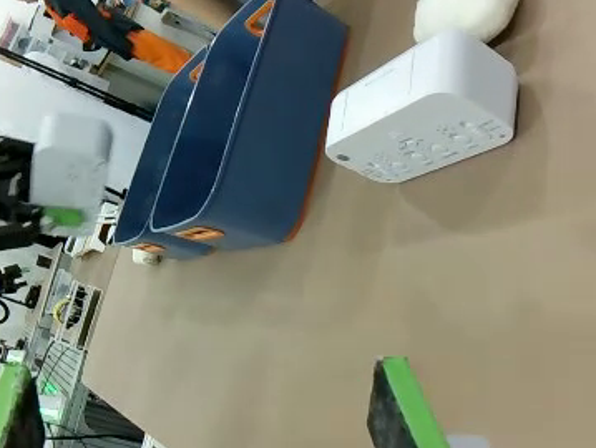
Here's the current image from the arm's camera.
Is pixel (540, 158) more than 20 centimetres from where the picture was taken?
Yes.
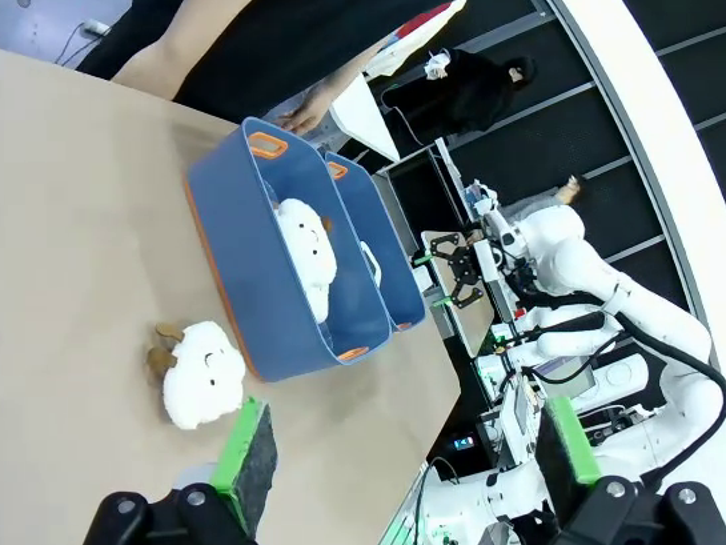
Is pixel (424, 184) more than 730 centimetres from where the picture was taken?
No.
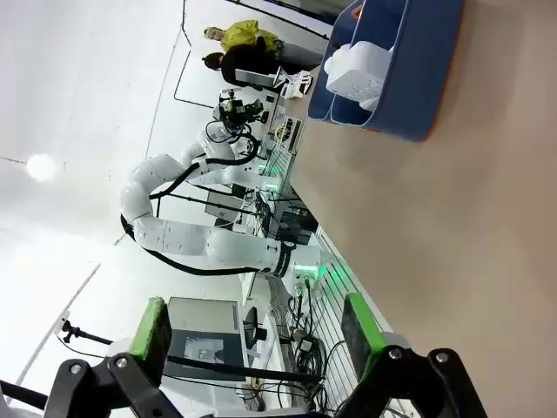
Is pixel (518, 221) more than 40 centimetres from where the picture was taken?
No.
